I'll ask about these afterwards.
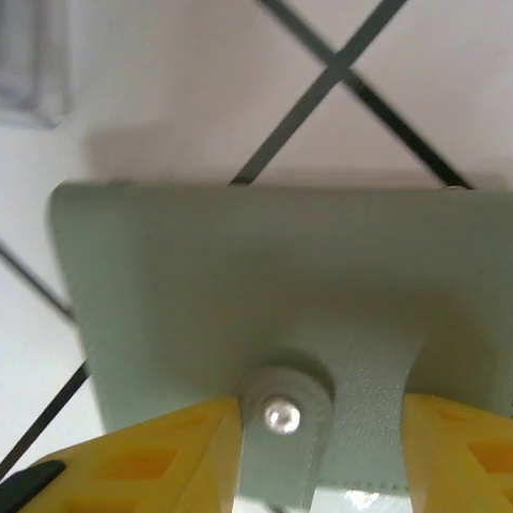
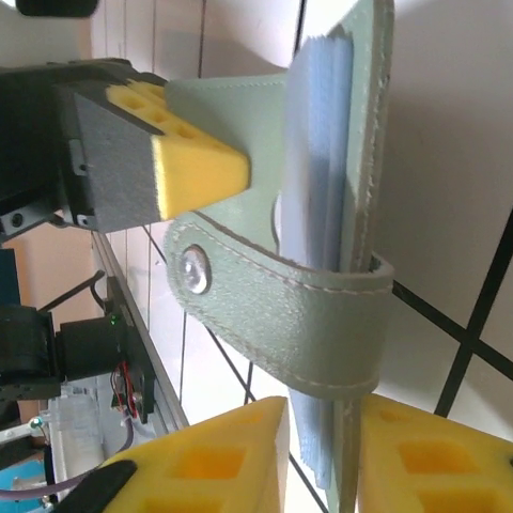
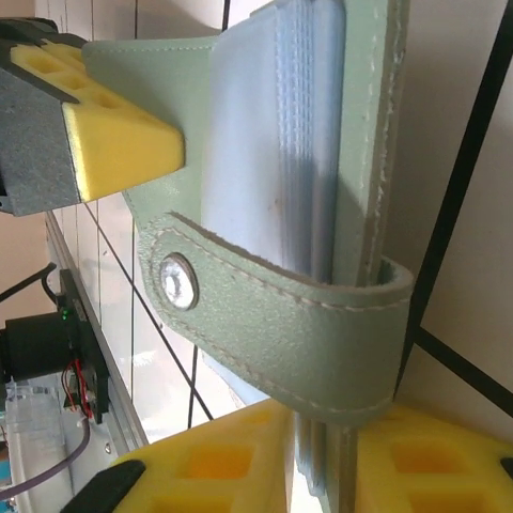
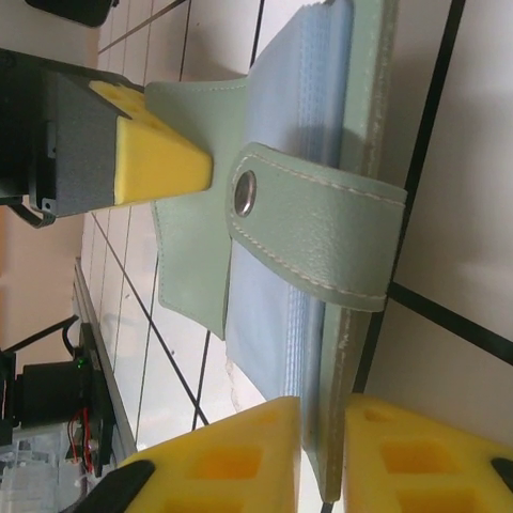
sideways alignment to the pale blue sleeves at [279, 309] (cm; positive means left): +1
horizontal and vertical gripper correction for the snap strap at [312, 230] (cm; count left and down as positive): [+0, -4]
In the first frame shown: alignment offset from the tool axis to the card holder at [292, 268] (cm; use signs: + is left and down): [+1, -3]
